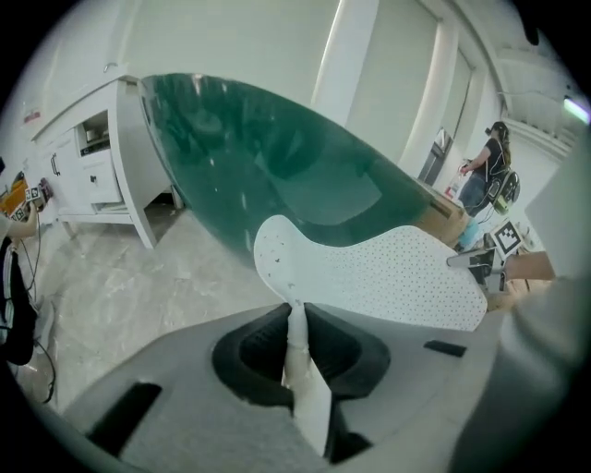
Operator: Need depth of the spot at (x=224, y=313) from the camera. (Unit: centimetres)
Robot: 44.0 cm.
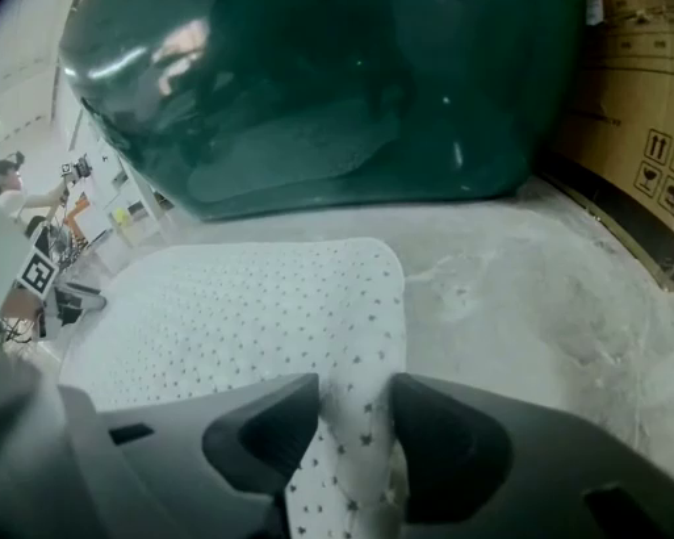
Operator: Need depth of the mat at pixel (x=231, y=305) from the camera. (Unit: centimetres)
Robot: 18.9 cm.
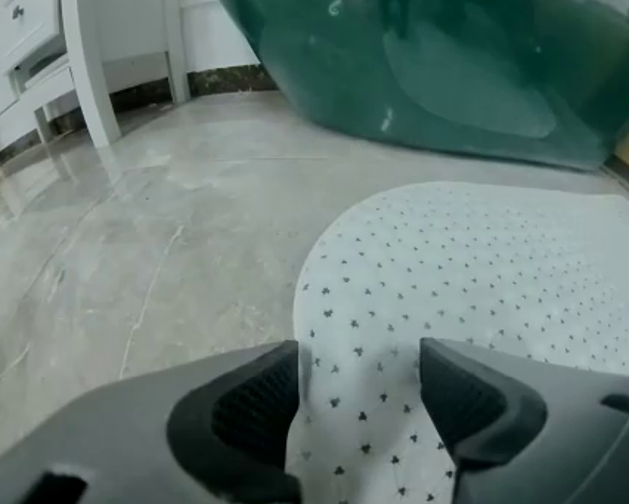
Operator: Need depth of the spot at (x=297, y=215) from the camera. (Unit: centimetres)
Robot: 19.4 cm.
